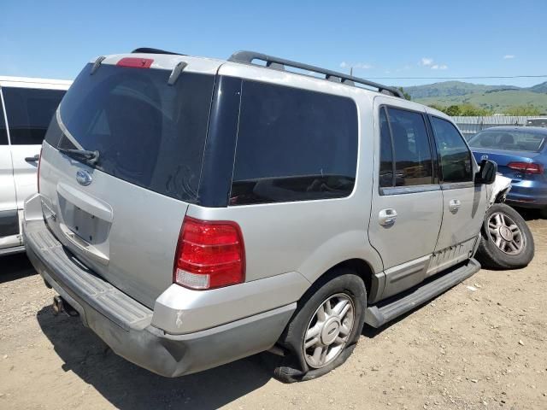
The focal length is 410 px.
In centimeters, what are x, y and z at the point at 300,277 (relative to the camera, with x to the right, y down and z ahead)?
(15, 41, 231)

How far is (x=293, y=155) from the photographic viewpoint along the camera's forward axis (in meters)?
2.29

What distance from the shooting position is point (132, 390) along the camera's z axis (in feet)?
8.45

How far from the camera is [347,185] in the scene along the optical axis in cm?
259

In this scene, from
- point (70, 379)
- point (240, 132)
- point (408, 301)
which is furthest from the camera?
point (408, 301)

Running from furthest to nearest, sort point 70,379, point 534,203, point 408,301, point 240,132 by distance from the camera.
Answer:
point 534,203 > point 408,301 > point 70,379 > point 240,132

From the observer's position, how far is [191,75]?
2.05 m

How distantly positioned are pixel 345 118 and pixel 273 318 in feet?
4.36

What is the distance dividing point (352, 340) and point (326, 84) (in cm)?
181

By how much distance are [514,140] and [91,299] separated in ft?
26.0

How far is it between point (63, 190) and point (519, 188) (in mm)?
6781

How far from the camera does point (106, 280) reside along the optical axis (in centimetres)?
238

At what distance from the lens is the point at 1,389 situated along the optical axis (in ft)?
8.29

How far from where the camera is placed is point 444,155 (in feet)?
12.2

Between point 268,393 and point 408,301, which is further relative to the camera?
point 408,301

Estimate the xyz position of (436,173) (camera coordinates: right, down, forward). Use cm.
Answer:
(140, -27, 354)

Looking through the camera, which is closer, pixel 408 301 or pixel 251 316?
pixel 251 316

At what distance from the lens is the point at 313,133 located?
2.43 meters

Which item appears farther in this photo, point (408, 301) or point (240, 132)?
point (408, 301)

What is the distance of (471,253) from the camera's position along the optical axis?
457 centimetres

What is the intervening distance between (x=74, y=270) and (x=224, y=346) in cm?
109

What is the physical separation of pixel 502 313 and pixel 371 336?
5.01 ft

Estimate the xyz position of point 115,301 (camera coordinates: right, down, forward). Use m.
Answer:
(-0.84, 0.51, 2.20)
